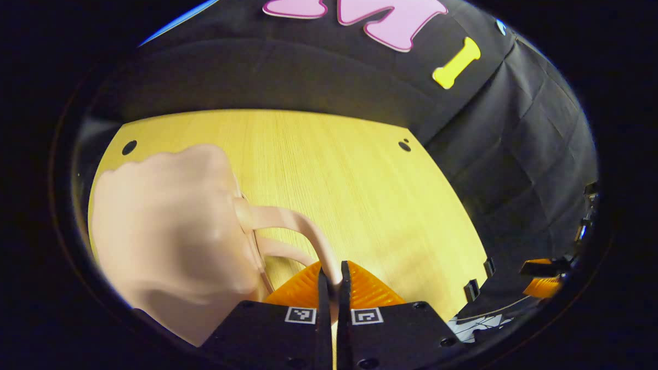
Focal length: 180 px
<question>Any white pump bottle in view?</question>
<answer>No.</answer>
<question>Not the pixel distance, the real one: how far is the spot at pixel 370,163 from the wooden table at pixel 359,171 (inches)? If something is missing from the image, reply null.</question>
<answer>2.1</answer>
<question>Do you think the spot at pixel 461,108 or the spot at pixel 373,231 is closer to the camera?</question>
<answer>spot at pixel 373,231</answer>
